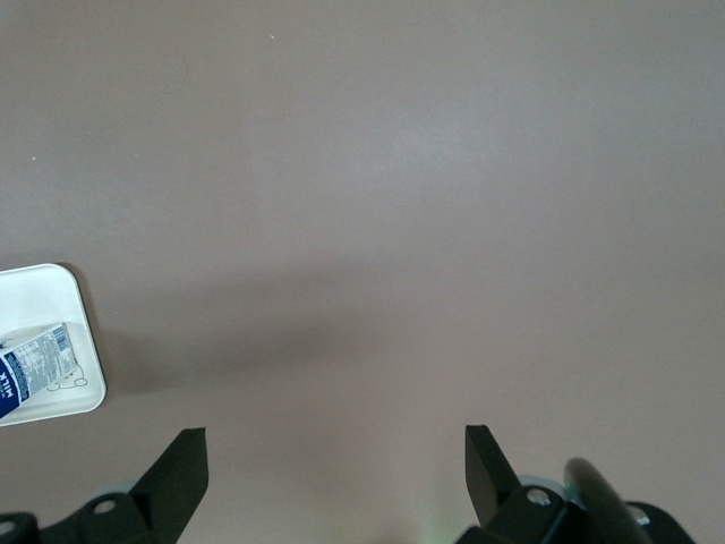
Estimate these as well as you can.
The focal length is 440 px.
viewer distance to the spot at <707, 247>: 60.7 cm
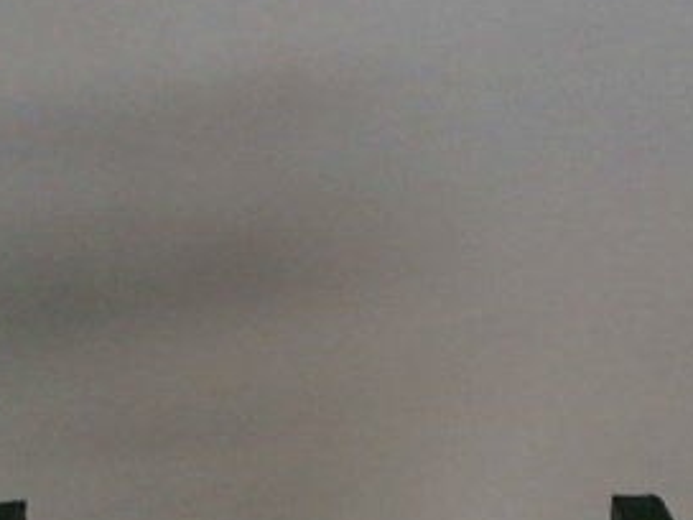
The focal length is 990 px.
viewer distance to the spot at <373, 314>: 62.5 cm
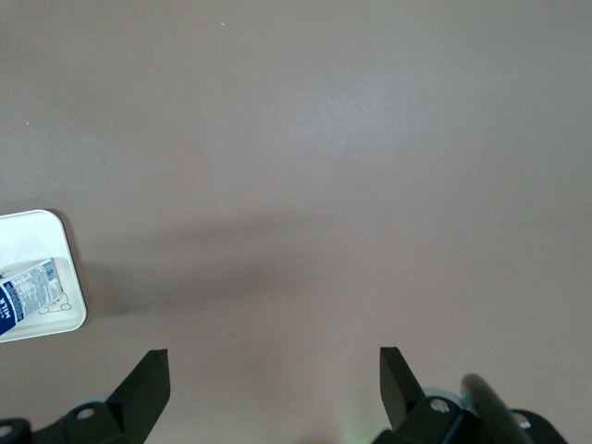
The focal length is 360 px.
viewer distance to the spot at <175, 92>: 57.6 cm
